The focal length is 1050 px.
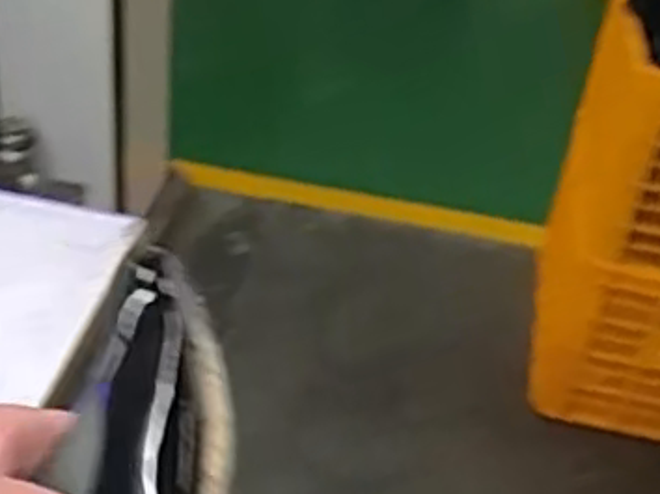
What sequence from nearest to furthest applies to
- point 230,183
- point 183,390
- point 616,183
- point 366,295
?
point 183,390 < point 616,183 < point 366,295 < point 230,183

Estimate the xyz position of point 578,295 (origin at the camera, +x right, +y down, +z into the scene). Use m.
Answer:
(0.454, 0.090, 1.988)

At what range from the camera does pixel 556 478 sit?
1.904 m

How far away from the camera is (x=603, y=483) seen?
75.80 inches

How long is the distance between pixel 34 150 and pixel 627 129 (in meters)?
1.104

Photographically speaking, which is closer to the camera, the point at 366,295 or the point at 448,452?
the point at 448,452

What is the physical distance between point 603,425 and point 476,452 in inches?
11.59

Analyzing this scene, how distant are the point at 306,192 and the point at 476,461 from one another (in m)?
0.976

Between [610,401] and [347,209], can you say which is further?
[347,209]

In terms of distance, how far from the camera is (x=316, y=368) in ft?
6.552

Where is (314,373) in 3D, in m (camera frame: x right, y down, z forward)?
(-0.031, 0.240, 1.990)

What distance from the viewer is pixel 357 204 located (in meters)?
2.666

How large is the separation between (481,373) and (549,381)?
13.0cm

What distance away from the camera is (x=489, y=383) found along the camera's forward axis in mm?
2081

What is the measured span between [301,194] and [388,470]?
0.969 metres

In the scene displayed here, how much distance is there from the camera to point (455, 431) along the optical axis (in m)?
1.947

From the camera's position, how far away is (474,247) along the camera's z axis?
98.89 inches

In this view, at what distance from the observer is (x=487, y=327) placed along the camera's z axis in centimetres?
224.9

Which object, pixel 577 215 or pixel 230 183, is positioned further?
pixel 230 183

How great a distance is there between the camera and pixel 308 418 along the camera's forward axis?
1924mm

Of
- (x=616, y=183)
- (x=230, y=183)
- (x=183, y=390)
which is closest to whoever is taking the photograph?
(x=183, y=390)

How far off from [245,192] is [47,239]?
1.535m

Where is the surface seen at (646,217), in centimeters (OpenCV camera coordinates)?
(52.9, -5.0, 183.8)
